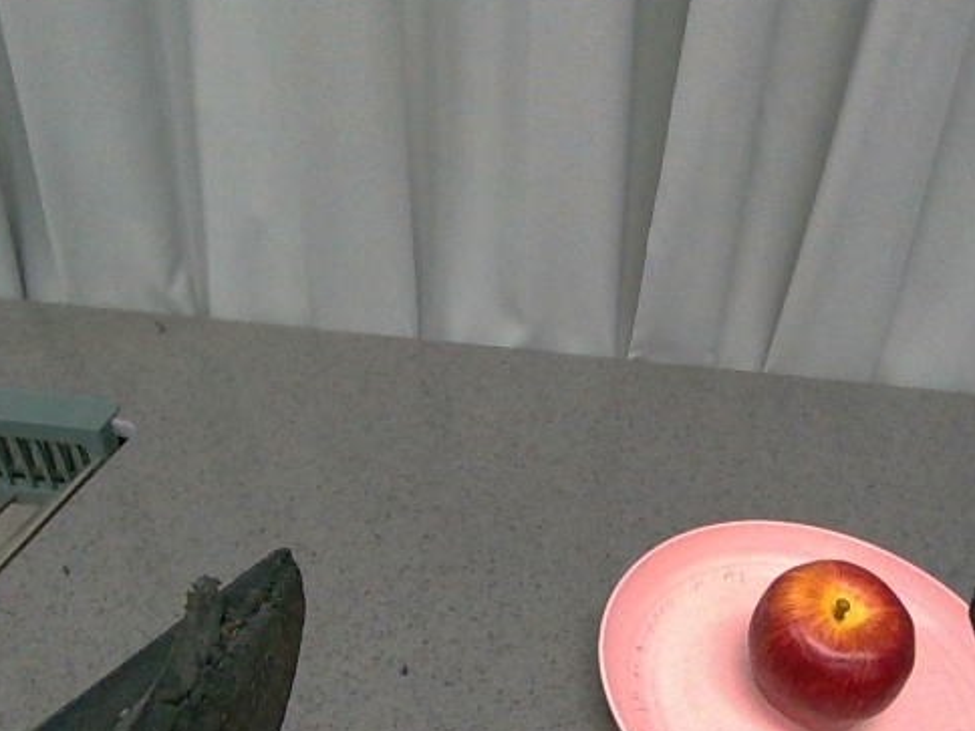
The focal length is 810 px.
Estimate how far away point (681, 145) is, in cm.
63.8
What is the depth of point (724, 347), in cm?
75.2
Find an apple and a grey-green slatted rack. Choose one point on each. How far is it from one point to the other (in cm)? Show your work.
Apple: pixel (832, 633), depth ≈ 38.5 cm
Grey-green slatted rack: pixel (1, 456), depth ≈ 63.6 cm
Difference in the image plane ≈ 58.2 cm
Depth difference = 63.6 - 38.5 = 25.1 cm
Straight-line distance = √(difference in the image plane² + depth difference²) = √(58.2² + 25.1²) = 63.4 cm
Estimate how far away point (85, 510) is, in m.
0.538
